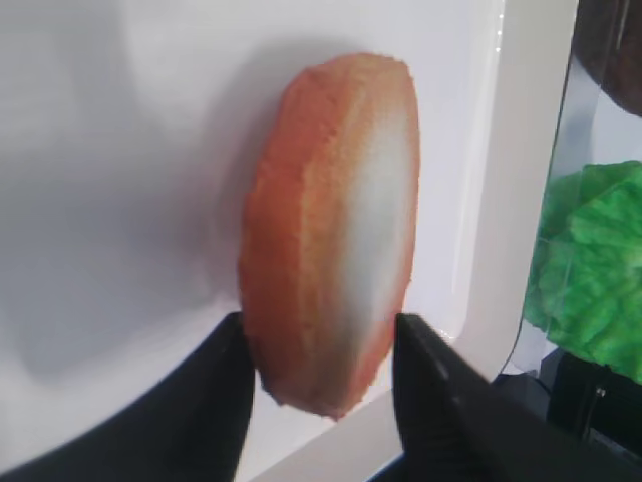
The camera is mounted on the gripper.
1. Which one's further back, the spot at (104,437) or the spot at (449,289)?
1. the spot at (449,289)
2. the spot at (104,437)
1. the spot at (449,289)
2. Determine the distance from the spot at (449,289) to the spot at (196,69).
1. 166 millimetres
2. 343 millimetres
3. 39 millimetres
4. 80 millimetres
1. 166 millimetres
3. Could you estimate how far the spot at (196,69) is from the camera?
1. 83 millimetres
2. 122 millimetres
2. 122 millimetres
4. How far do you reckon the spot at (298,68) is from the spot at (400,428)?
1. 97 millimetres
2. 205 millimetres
1. 97 millimetres
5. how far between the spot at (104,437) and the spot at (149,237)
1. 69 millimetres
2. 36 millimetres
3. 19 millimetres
1. 69 millimetres
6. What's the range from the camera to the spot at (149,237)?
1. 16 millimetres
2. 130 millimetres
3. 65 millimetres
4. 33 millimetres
2. 130 millimetres
